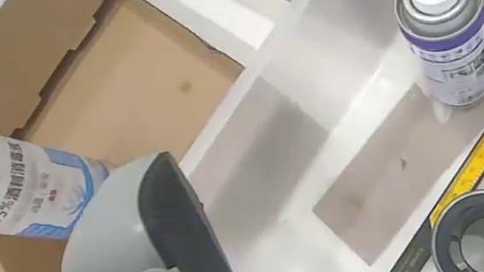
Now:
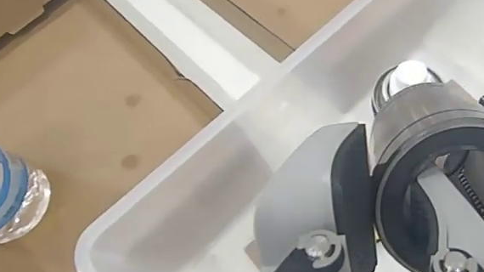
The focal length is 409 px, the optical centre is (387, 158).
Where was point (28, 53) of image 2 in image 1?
[90, 65]
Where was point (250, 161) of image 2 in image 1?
[294, 117]
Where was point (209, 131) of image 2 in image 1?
[235, 94]
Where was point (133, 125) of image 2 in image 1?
[190, 109]
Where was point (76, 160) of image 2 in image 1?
[149, 153]
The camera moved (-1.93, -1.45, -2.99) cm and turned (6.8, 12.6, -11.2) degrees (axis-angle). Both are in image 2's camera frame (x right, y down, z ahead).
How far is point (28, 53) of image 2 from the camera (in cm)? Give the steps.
In image 1: (90, 65)
Lens distortion: too large to triangulate
Depth by eye ≈ 36.2 cm
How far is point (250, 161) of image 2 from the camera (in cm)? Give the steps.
In image 1: (294, 117)
Lens distortion: small
Without the rotation = (294, 117) rotated by (-6.8, -12.6, 11.2) degrees = (200, 137)
Shift in x = 200 - 250 = -50 px
Pixels from centre = 200 - 387 = -187 px
Depth = (focal length · move right - pixels from centre · move ahead) / shift = (409 · (-1.93) - (-187) · (-2.99)) / (-50) = (-789.37 - 559.13) / (-50) = -1348.5 / (-50) = 27.0 cm
